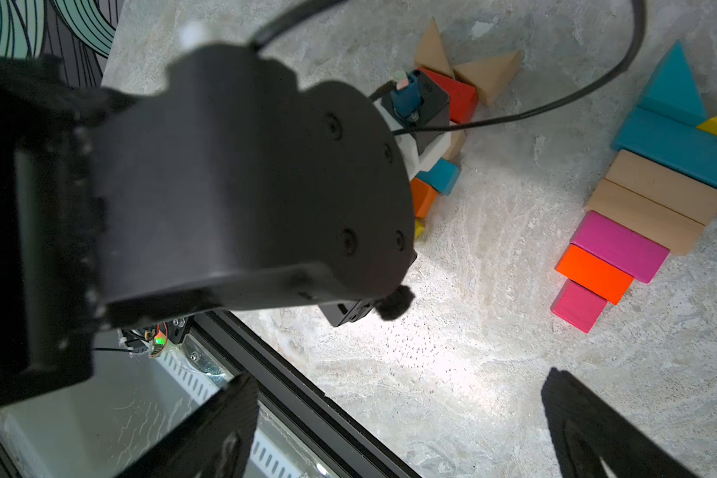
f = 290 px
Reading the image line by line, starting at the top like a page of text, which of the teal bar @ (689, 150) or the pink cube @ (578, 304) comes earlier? the teal bar
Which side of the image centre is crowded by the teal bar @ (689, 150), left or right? right
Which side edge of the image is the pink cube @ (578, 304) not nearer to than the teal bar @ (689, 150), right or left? right
